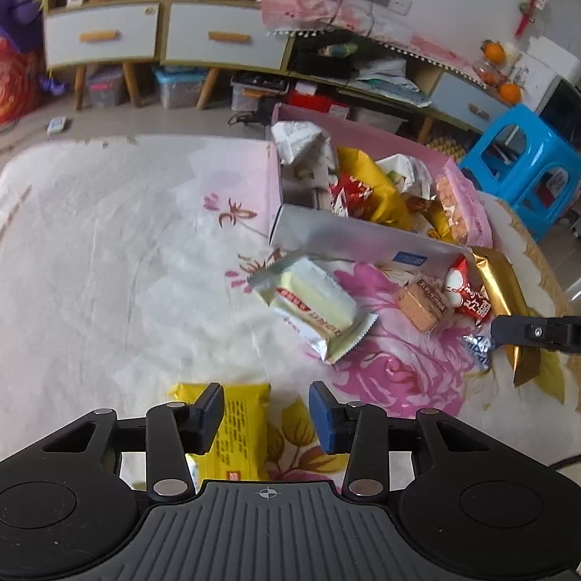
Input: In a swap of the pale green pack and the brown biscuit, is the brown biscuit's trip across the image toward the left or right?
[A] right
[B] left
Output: B
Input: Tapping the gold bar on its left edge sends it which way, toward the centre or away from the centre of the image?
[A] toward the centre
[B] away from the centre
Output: B
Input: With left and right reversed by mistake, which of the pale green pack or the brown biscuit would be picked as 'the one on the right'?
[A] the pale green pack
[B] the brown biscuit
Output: A
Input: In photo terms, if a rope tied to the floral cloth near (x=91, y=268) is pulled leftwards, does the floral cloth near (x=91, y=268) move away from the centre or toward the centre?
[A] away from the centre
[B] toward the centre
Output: A
